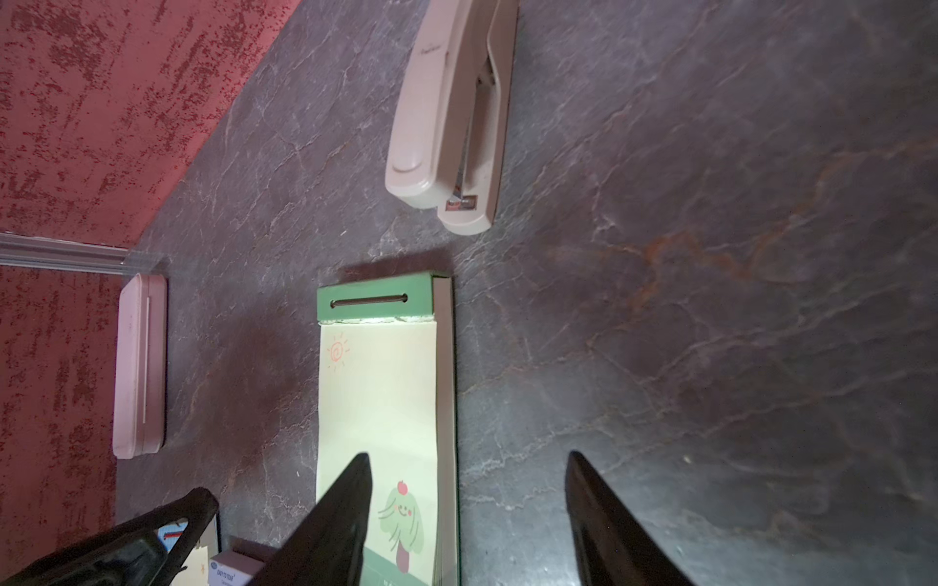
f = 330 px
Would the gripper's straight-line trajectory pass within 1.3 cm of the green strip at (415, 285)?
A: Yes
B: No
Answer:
B
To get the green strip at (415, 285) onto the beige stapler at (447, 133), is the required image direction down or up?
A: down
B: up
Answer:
B
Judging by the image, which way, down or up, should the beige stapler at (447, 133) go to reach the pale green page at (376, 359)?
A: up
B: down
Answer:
B
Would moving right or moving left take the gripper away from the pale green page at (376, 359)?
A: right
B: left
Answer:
A
